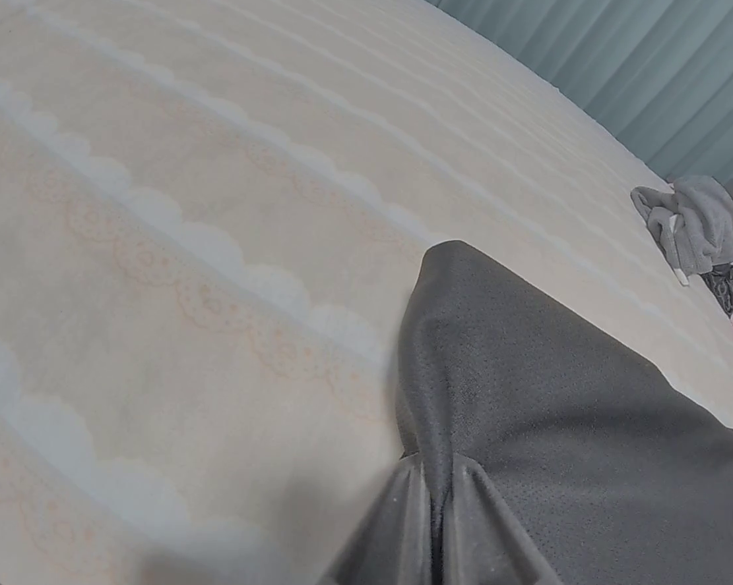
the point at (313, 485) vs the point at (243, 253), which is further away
The point at (243, 253).
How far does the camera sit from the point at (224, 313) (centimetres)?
10.9 cm.
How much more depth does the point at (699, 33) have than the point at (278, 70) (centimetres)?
51.7 cm.
